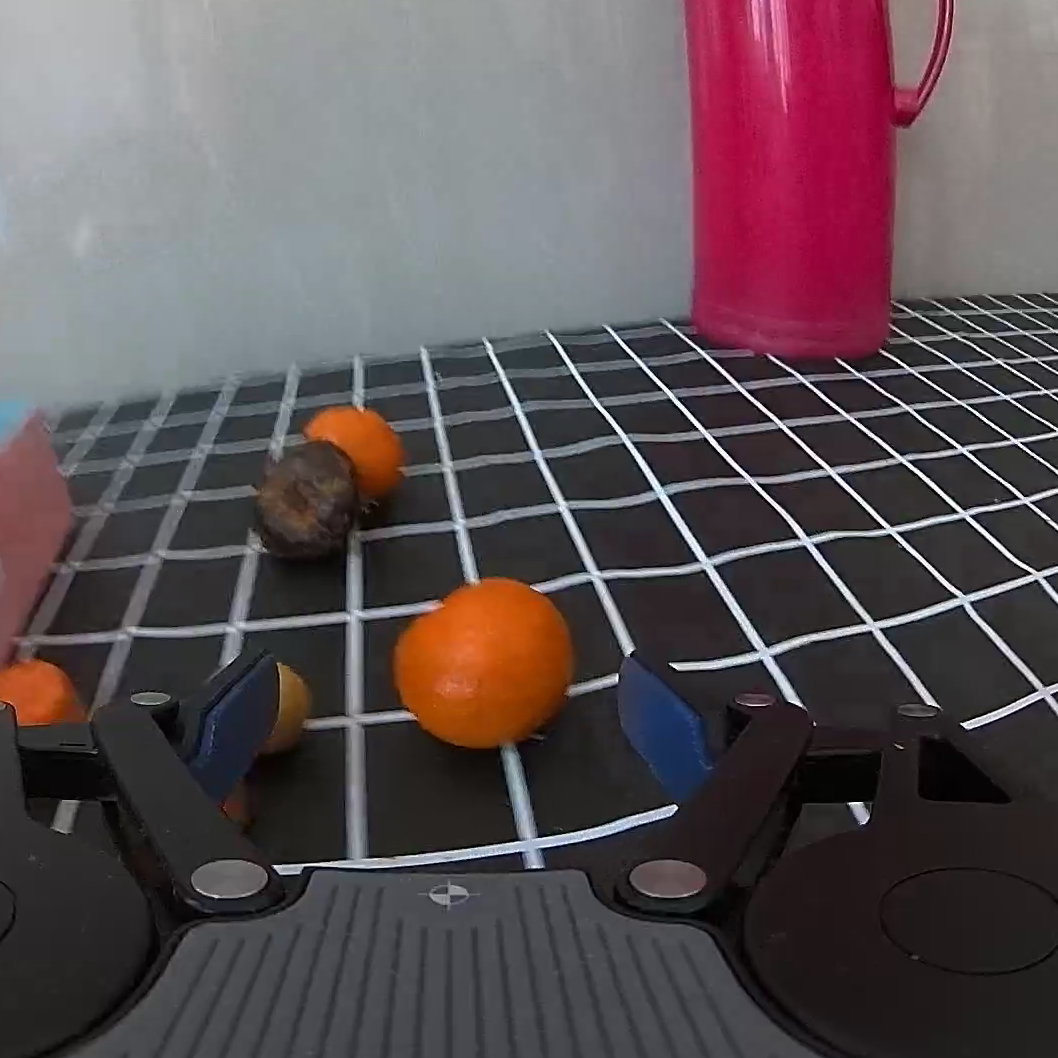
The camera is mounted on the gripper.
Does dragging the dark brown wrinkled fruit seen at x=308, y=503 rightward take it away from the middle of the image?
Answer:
no
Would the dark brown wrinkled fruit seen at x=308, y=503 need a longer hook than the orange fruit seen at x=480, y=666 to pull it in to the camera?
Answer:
yes
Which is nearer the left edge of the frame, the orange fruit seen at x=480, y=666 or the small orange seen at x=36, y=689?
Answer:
the small orange
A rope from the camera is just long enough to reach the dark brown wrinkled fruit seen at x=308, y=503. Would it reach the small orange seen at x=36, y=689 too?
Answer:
yes
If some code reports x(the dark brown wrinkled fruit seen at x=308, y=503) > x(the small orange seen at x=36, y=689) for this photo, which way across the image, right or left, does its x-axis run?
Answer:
right
